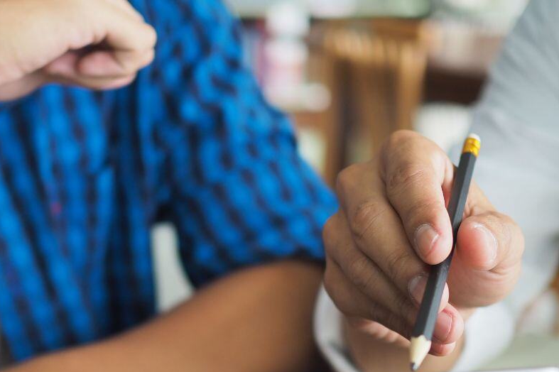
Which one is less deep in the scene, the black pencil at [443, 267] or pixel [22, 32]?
the black pencil at [443, 267]
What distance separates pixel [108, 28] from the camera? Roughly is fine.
Pixel [108, 28] sits about 80 cm away.
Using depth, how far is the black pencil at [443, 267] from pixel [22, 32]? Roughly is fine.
Roughly 35 cm in a straight line.
